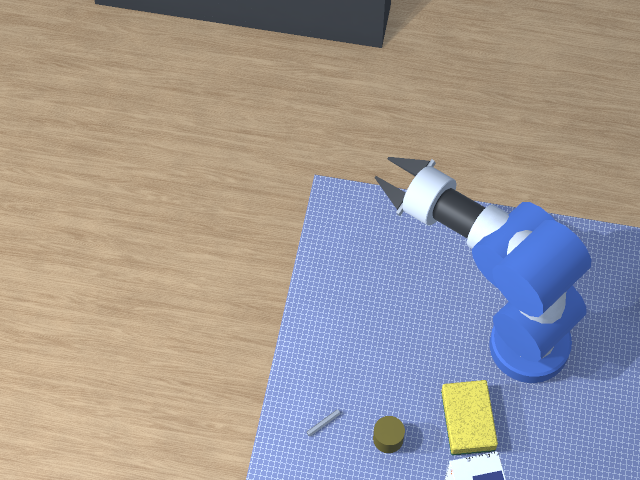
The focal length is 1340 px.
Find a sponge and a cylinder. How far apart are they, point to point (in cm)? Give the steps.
Sponge: at (469, 417), depth ≈ 207.0 cm
Cylinder: at (388, 434), depth ≈ 204.9 cm
Difference across the image ≈ 12.8 cm
Depth difference = 207.0 - 204.9 = 2.1 cm
Straight-line distance = √(difference across the image² + depth difference²) = √(12.8² + 2.1²) = 13.0 cm
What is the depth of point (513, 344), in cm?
206.0
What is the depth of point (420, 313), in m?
2.19
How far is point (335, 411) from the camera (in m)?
2.10
